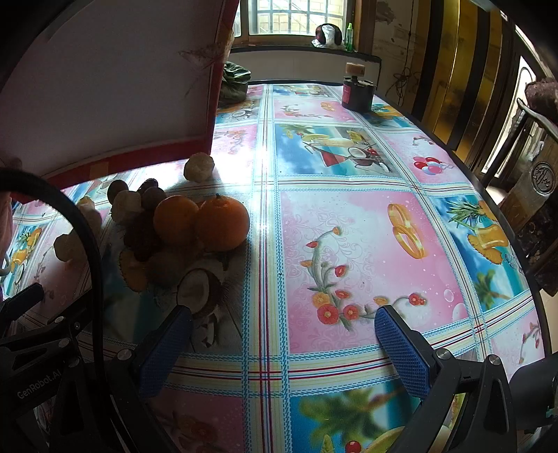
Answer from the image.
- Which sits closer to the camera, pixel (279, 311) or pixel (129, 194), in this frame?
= pixel (279, 311)
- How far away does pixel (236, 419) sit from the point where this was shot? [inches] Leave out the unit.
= 3.1
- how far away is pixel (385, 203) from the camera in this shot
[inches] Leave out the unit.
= 6.5
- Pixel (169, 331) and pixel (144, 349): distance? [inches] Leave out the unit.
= 0.6
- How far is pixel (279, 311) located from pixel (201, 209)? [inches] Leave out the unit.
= 2.9
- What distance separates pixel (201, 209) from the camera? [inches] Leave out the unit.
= 4.7
